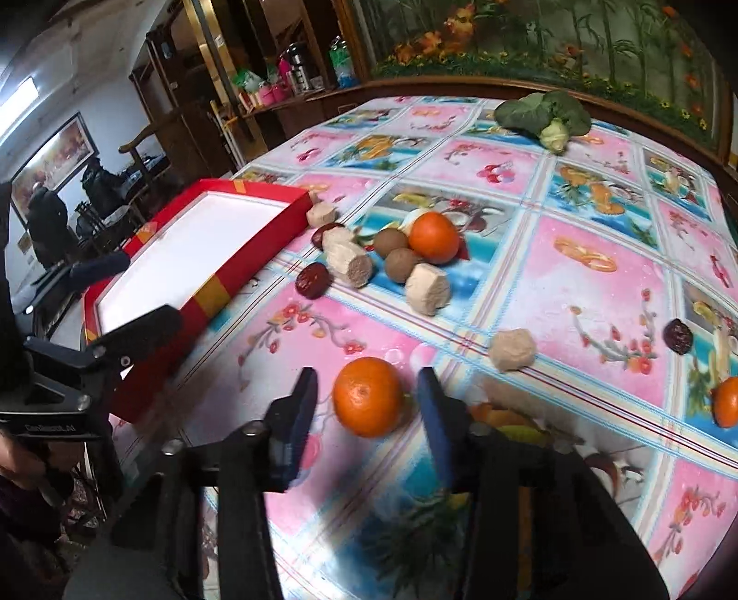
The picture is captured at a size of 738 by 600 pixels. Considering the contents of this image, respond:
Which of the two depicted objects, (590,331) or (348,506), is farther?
(590,331)

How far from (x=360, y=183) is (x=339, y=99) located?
1319 mm

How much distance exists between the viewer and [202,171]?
1.00 m

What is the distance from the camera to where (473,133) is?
0.34m

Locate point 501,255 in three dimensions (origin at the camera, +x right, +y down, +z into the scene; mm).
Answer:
(94, -34, 178)

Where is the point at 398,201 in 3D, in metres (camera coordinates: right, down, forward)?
(0.030, -0.095, 0.248)

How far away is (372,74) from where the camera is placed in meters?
1.11

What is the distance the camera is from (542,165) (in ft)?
0.81

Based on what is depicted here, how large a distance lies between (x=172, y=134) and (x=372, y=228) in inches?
48.75

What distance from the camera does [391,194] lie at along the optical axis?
257mm

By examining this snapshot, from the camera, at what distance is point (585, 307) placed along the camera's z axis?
136 mm

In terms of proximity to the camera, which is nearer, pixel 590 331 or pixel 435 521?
pixel 435 521

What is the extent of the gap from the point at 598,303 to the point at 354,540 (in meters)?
0.19

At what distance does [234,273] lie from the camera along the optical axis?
0.21 metres

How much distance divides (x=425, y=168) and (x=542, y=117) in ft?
0.61

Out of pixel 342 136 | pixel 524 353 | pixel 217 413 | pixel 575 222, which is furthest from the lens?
pixel 342 136

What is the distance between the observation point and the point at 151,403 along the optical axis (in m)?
0.16

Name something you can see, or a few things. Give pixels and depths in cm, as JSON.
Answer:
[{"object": "tangerine", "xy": [368, 397], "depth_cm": 10.8}, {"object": "patterned tablecloth", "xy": [577, 296], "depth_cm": 14.2}]
